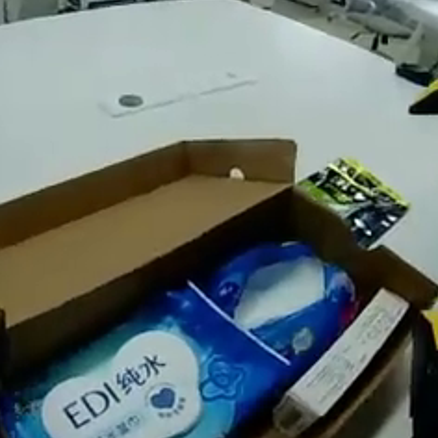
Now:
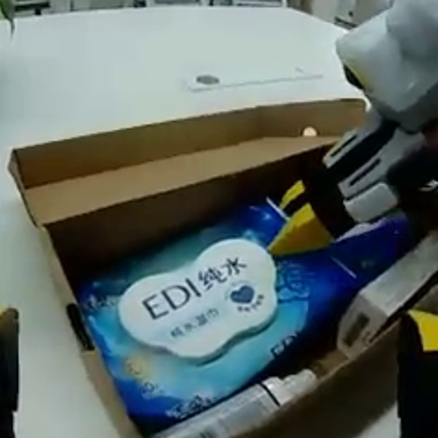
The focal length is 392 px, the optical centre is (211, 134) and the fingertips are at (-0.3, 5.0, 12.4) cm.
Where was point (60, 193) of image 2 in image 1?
out of view
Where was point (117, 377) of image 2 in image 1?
out of view
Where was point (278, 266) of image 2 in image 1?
[201, 359]
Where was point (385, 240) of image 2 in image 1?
[321, 316]
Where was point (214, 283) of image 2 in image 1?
[133, 386]
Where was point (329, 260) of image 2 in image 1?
[258, 347]
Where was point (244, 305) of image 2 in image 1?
[165, 410]
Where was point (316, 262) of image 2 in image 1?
[243, 350]
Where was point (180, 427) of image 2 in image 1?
out of view
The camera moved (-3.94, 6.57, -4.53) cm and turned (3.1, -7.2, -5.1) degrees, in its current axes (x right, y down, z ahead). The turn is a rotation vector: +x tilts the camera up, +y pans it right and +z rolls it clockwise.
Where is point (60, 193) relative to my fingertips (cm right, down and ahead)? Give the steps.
Same point in image 1: out of view, so can't triangulate
Depth by eye ~ 31.3 cm
Right of the camera ~ -12.8 cm
Down from the camera ~ 5.0 cm
Offset = (right, down, depth) - fingertips = (-12.8, 5.0, 31.3) - (-0.3, 5.0, 12.4) = (-12.5, 0.0, 18.9) cm
Is that point where the fingertips would close? no
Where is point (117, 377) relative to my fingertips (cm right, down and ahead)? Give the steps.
Same point in image 1: out of view, so can't triangulate
Depth by eye ~ 18.5 cm
Right of the camera ~ -5.3 cm
Down from the camera ~ 13.7 cm
Offset = (right, down, depth) - fingertips = (-5.3, 13.7, 18.5) - (-0.3, 5.0, 12.4) = (-5.0, 8.7, 6.1) cm
Is that point where the fingertips would close? no
